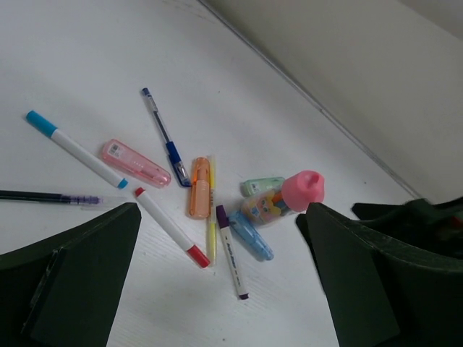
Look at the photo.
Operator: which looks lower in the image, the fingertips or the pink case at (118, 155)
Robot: the fingertips
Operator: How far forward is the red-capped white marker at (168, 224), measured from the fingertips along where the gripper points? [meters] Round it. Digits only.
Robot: 0.08
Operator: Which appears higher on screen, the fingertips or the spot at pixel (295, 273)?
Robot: the fingertips
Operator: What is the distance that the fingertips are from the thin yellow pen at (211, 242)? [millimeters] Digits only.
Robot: 214
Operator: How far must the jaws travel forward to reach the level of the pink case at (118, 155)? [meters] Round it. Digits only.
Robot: 0.14
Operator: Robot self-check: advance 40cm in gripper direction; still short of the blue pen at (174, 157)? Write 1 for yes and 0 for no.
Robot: 0
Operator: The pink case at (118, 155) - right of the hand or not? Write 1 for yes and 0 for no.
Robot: 0
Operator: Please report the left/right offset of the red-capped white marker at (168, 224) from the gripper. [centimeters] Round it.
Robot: left by 7
